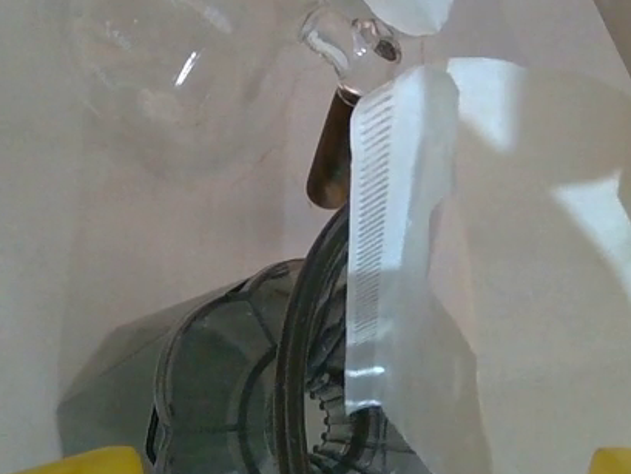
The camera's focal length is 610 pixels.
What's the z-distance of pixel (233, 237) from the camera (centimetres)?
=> approx. 29.6 centimetres
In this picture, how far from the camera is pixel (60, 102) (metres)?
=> approx. 0.270 metres
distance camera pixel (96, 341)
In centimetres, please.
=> approx. 24.8 centimetres
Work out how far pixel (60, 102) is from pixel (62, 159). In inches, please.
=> approx. 1.0 inches
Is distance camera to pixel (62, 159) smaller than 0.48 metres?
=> yes
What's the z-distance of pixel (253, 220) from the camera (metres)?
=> approx. 0.305 metres
